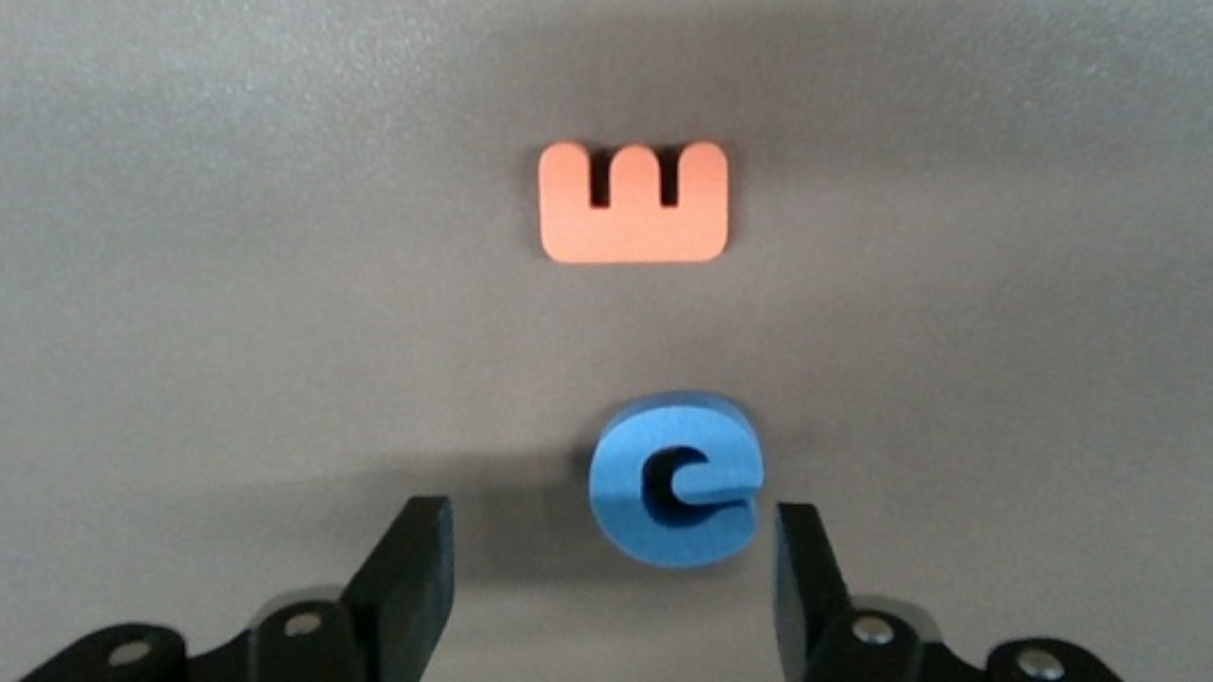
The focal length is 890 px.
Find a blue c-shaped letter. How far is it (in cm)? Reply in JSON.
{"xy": [676, 475], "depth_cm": 16.0}
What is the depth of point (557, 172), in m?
0.15
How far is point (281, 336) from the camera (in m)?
0.16
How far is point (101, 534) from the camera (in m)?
0.17
